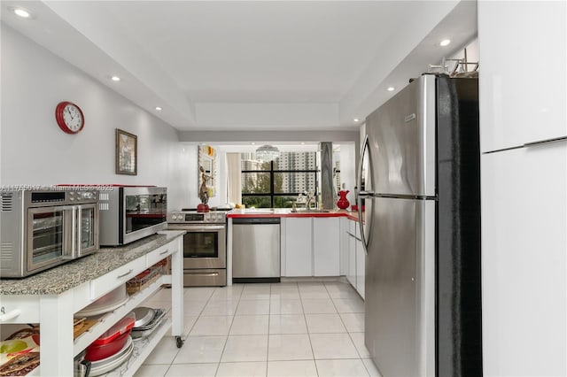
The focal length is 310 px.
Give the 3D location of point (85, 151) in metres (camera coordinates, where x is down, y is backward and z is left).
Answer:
(-0.28, -2.38, 1.52)

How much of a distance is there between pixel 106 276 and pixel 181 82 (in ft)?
8.47

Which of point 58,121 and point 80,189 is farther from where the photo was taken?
point 58,121

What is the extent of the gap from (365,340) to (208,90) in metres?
3.08

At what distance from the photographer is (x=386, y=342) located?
180cm

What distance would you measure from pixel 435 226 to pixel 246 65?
2293 millimetres

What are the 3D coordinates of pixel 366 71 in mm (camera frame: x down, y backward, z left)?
(-1145, -3033, -808)

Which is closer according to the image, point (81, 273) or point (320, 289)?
point (81, 273)

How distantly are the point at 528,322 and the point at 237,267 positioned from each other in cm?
339

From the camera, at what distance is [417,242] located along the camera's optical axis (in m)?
1.43

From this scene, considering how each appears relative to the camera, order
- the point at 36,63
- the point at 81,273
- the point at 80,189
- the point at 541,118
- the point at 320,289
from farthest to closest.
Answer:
1. the point at 320,289
2. the point at 36,63
3. the point at 80,189
4. the point at 81,273
5. the point at 541,118

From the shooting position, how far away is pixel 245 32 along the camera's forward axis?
233 cm

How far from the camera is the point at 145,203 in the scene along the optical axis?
85.4 inches

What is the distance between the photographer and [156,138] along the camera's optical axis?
3812 mm

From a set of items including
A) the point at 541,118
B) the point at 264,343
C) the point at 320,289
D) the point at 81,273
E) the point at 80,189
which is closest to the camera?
the point at 541,118

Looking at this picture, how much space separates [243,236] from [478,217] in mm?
3015

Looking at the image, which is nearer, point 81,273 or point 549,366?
point 549,366

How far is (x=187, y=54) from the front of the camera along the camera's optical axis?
8.89 ft

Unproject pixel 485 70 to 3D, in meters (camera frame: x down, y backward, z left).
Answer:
(-0.43, -1.13, -0.74)

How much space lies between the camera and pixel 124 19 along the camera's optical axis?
2.15 meters

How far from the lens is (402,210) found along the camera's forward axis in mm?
1572

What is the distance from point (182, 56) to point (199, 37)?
0.42 metres

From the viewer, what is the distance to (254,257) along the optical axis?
4.03 m
